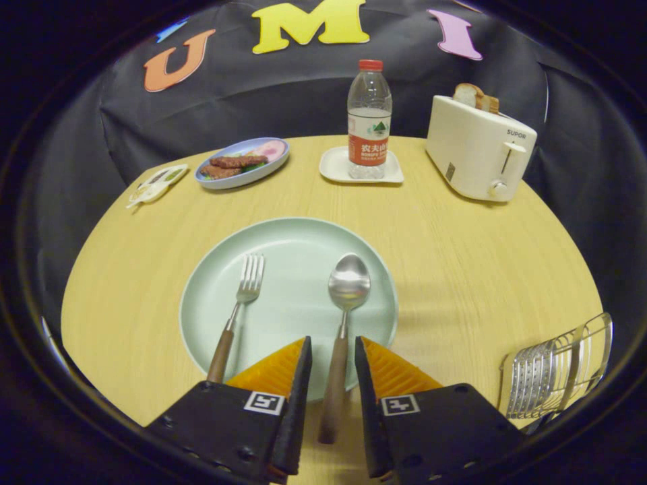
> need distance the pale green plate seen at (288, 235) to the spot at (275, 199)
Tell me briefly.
That's roughly 112 mm.
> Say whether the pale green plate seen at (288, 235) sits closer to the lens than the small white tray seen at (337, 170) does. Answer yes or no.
yes
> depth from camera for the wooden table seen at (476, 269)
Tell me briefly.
About 208 mm.
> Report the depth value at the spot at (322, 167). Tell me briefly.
374 mm from the camera.
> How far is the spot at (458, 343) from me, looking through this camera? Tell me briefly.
Approximately 154 mm.
